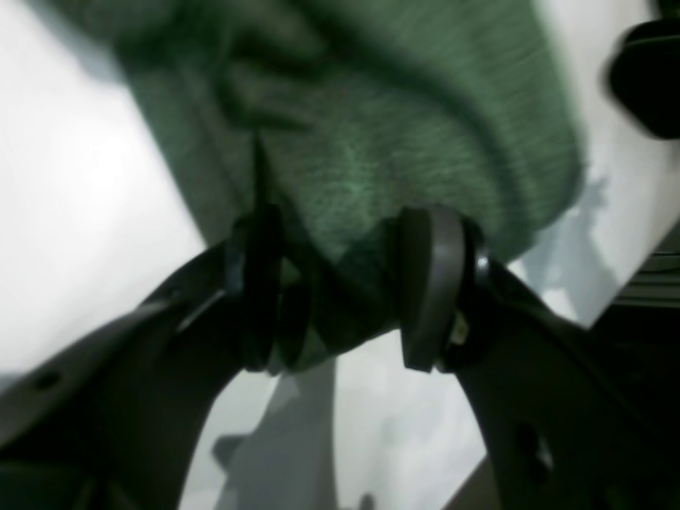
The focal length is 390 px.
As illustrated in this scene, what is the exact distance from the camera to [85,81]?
4.33 inches

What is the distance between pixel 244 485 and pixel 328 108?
12.4cm

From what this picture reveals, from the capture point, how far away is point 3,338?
96 millimetres

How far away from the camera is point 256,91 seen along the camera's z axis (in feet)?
0.378

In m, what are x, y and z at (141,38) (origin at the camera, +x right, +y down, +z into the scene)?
(-0.056, -0.061, 0.111)

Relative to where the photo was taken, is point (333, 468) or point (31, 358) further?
point (333, 468)

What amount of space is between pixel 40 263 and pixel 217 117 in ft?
0.198

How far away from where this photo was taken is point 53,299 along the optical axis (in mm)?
102

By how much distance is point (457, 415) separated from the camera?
0.598 feet

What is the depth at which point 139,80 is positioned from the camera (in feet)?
0.375

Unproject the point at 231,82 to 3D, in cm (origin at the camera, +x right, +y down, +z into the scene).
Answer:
(-3.2, -5.0, 11.4)

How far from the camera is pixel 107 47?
114mm

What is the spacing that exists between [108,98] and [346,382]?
123mm

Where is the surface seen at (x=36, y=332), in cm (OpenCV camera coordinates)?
(-7.7, 2.0, 9.9)

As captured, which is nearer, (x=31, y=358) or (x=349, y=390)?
(x=31, y=358)

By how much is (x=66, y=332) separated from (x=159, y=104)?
6.8cm

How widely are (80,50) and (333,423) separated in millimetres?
145

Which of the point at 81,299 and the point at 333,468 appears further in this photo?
the point at 333,468

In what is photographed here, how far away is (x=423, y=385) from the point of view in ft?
0.563

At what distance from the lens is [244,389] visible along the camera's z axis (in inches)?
5.03
